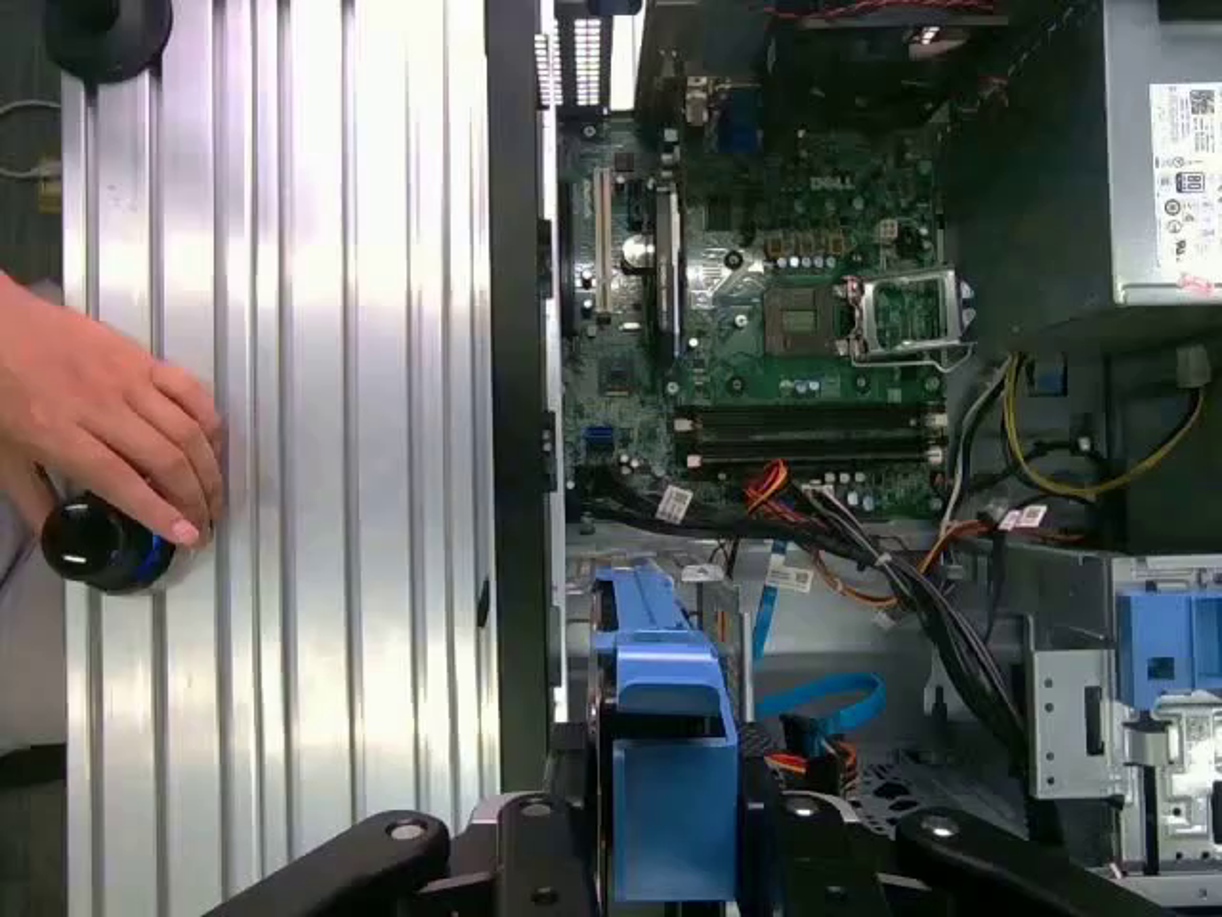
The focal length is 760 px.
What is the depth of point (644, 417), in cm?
45.1
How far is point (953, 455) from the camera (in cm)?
45.7
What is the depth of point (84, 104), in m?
0.468
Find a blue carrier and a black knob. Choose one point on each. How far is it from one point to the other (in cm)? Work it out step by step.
Blue carrier: pixel (667, 753), depth ≈ 12.3 cm
Black knob: pixel (92, 543), depth ≈ 41.1 cm
Offset in the image plane ≈ 29.1 cm
Depth offset = 41.1 − 12.3 = 28.8 cm
Straight-line distance = √(offset in the image plane² + depth offset²) = √(29.1² + 28.8²) = 40.9 cm
